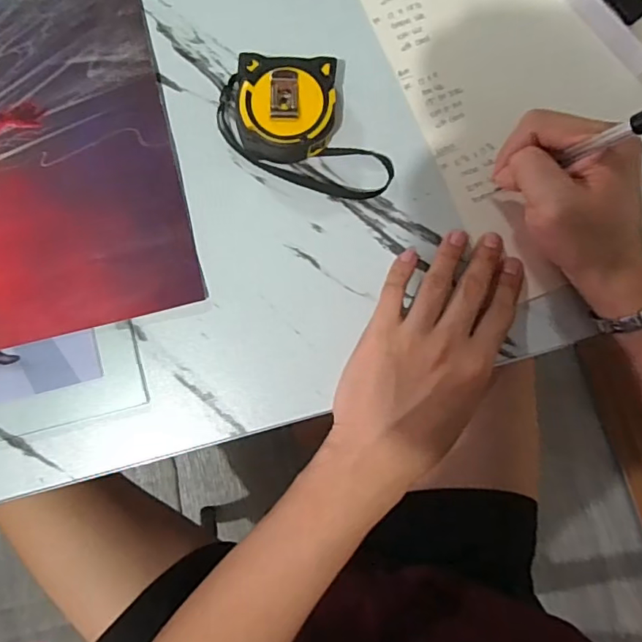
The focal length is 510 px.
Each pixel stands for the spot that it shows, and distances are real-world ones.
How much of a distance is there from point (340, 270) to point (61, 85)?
243mm

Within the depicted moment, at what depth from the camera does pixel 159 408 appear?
345 mm

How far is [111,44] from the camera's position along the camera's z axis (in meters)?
0.34

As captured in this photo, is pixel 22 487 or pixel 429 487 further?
pixel 429 487

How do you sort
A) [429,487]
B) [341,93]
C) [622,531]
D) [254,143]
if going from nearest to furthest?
[254,143], [341,93], [429,487], [622,531]

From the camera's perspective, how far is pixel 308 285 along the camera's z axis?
359 mm

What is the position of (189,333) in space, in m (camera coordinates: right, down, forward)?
(-0.094, 0.008, 0.348)

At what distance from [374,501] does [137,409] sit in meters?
0.17

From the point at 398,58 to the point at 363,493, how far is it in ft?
0.98

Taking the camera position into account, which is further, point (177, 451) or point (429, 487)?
point (429, 487)

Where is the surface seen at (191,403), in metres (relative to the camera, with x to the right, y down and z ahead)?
(-0.091, 0.055, 0.347)

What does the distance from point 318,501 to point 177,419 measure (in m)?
0.11

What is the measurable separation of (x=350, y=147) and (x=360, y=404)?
0.18m

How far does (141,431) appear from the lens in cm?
34.2

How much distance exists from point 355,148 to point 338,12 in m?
0.10

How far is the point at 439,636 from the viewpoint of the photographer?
1.352 ft

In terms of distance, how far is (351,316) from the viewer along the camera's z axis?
36.1cm

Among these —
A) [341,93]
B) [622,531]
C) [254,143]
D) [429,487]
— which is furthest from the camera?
[622,531]

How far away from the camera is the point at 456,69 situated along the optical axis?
37.1cm

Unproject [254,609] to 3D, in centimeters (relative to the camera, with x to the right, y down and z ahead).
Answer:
(-4.4, 17.6, 32.8)

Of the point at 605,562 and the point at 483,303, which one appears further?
the point at 605,562

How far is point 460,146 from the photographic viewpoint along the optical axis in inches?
14.64

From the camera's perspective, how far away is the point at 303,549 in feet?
1.08
